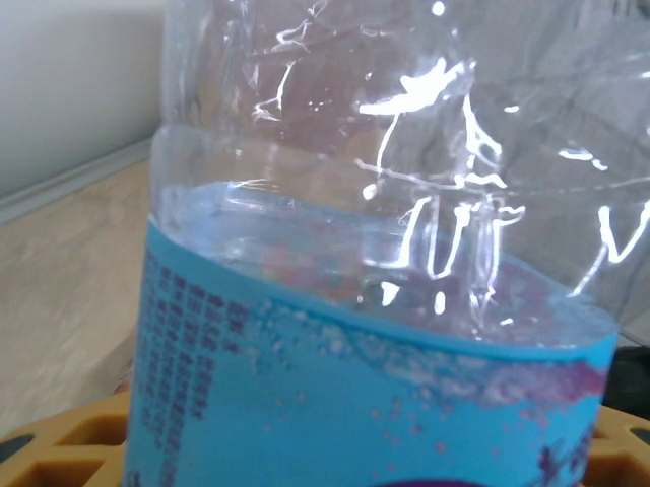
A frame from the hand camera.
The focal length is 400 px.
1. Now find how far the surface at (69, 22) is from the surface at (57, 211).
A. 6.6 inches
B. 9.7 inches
B
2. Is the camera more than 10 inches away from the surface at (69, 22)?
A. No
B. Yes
B
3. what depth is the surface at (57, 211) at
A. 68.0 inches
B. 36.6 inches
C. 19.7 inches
C
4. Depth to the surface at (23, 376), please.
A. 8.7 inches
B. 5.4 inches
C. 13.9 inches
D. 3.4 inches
C
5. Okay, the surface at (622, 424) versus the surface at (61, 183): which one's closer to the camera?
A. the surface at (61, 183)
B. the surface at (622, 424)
B
